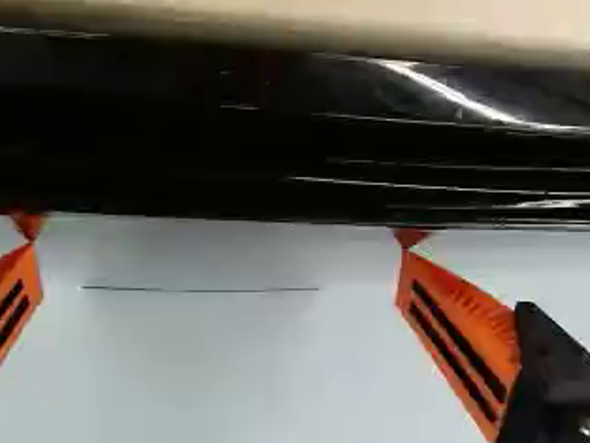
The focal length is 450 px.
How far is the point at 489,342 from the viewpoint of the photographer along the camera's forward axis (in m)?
0.141

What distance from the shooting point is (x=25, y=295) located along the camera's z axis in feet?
0.516

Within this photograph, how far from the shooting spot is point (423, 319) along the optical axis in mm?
180

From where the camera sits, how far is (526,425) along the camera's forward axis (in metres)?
0.126

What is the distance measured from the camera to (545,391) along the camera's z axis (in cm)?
12.7
